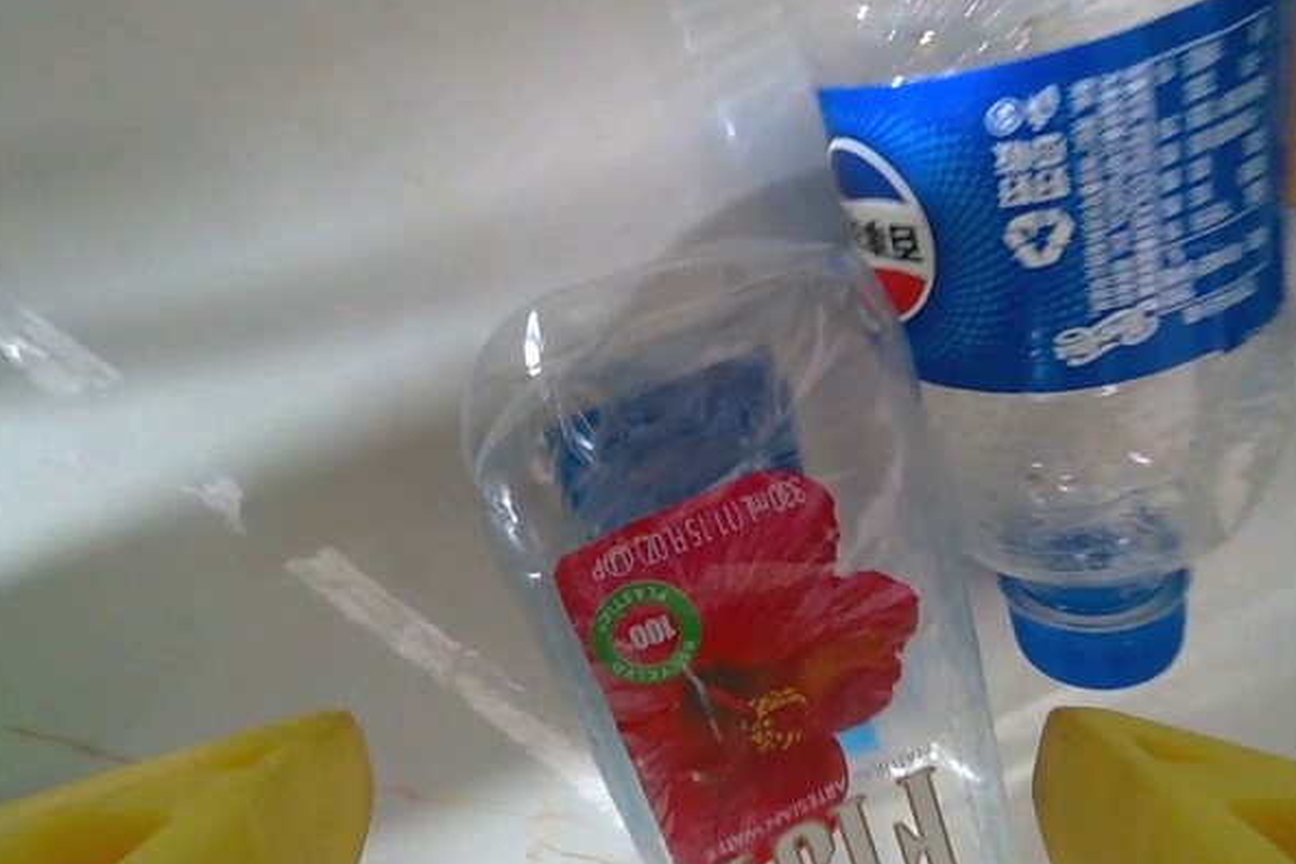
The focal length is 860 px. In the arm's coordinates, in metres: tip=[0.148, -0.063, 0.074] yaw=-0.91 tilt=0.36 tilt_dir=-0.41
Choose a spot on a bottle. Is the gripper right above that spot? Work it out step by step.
Bottle: pixel (1054, 84)
Spot straight below the gripper: (677, 710)
Gap right in the image ≈ 0.043 m
Gap up in the image ≈ 0.069 m
Image right, in the arm's axes = (cos(yaw), sin(yaw)) = (cos(-0.91), sin(-0.91)) = (0.614, -0.790)
Image up, in the arm's axes = (-sin(yaw), cos(yaw)) = (0.790, 0.614)
Move = gap right * image right + gap up * image up = 0.043 * (0.614, -0.790) + 0.069 * (0.790, 0.614) = (0.081, 0.008) m
New position = tip + move = (0.148, -0.063) + (0.081, 0.008) = (0.229, -0.055) m
Distance to move = sqrt(0.081^2 + 0.008^2) = 0.081 m
Lined up (within 0.02 m)? 0.081 >= 0.02, so no
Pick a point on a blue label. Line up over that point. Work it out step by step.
Blue label: pixel (1068, 212)
Spot straight below the gripper: (677, 710)
Gap right in the image ≈ 0.047 m
Gap up in the image ≈ 0.056 m
Image right, in the arm's axes = (cos(yaw), sin(yaw)) = (cos(-0.91), sin(-0.91)) = (0.614, -0.790)
Image up, in the arm's axes = (-sin(yaw), cos(yaw)) = (0.790, 0.614)
Move = gap right * image right + gap up * image up = 0.047 * (0.614, -0.790) + 0.056 * (0.790, 0.614) = (0.073, -0.003) m
New position = tip + move = (0.148, -0.063) + (0.073, -0.003) = (0.221, -0.066) m
Distance to move = sqrt(0.073^2 + (-0.003)^2) = 0.073 m
Lined up before the move (within 0.02 m)? 0.073 >= 0.02, so no
